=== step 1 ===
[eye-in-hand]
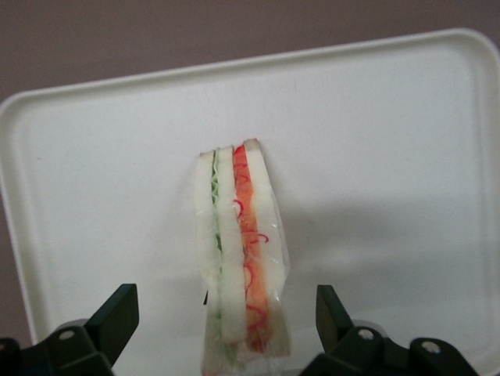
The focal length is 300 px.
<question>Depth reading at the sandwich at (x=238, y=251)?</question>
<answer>approx. 17.0 cm</answer>
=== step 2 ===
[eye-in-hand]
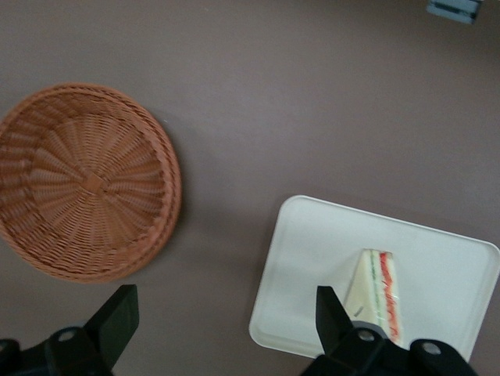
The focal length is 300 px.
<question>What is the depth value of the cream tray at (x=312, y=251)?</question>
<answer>approx. 50.2 cm</answer>
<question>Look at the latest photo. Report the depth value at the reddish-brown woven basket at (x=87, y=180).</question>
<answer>approx. 47.9 cm</answer>
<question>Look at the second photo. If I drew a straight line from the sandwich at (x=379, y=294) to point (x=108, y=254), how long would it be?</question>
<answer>approx. 42.6 cm</answer>
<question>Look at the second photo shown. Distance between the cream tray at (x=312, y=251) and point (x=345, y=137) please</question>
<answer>approx. 19.2 cm</answer>
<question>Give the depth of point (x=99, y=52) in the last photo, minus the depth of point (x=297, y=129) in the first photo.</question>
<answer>24.2 cm</answer>
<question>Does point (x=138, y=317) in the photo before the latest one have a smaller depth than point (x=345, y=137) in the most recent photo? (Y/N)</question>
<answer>Y</answer>
